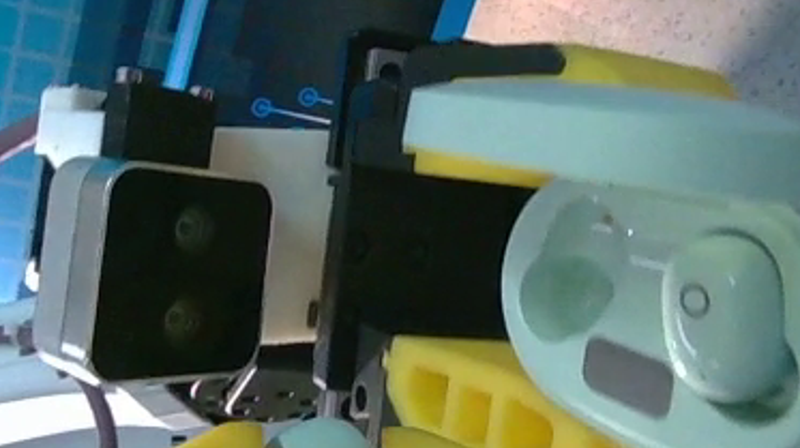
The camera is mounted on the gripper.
For a two-finger grasp, how wide is the earbud near (721,286) (cm)? 1.6 cm, roughly.
What is the distance between the camera and the earbud near (721,286) (cm)? Somewhere near 10.6 cm.
